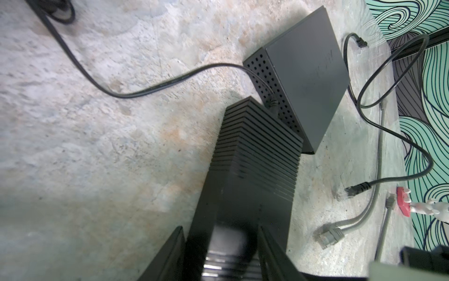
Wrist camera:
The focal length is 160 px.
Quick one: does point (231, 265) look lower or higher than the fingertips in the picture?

lower

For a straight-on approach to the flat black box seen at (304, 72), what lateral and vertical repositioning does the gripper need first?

right by 3.3 in; up by 3.0 in

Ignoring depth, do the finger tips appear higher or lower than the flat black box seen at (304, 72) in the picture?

lower

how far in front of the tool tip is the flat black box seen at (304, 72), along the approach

~4.1 in

